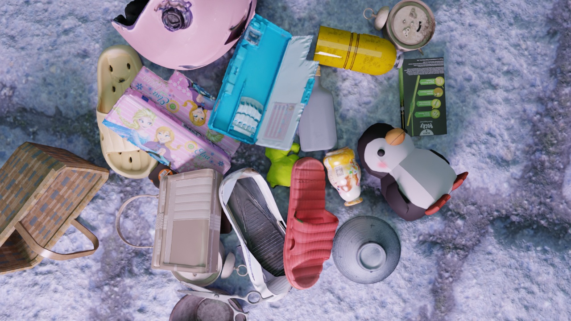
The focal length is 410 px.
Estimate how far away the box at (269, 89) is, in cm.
75.7
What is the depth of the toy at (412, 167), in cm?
76.3
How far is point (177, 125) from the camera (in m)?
0.709
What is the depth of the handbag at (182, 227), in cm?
73.5
